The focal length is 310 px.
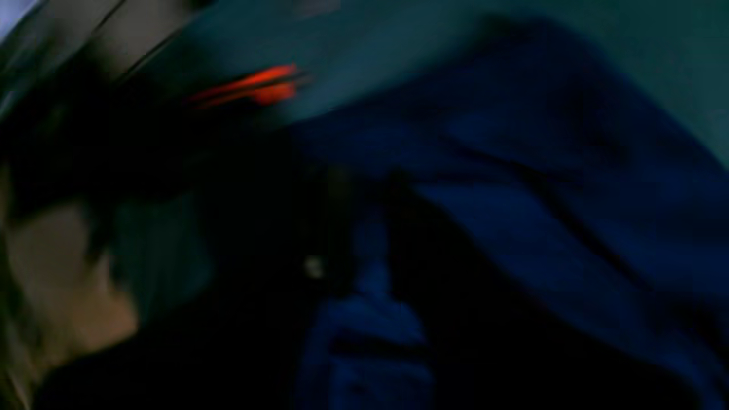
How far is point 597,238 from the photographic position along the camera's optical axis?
0.178 m

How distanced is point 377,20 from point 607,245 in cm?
25.2

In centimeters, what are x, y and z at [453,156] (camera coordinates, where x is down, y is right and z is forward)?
(-3.5, 6.3, 22.2)

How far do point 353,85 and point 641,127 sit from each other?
0.667ft

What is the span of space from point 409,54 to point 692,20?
0.610 ft

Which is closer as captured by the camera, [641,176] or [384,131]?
[641,176]

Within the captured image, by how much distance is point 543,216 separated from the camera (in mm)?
193

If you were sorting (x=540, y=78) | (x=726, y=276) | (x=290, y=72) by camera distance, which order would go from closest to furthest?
(x=726, y=276), (x=540, y=78), (x=290, y=72)

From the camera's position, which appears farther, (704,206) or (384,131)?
(384,131)

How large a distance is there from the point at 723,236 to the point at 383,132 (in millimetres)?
208

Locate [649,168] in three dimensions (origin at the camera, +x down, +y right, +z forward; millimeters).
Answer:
(-22, 165, 179)

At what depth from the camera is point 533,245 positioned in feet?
0.623

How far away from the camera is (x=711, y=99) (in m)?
0.178

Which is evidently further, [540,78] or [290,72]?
[290,72]

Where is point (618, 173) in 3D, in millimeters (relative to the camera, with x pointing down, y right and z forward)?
(-19, 151, 184)

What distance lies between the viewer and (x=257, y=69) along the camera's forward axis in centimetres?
30.6

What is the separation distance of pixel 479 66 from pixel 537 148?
0.077 m

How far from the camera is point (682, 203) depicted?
170 mm

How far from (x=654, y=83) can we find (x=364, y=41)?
0.213 meters

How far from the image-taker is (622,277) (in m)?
0.171

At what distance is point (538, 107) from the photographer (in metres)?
0.209

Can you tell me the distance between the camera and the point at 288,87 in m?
0.289

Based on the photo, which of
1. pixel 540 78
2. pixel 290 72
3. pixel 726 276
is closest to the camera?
pixel 726 276
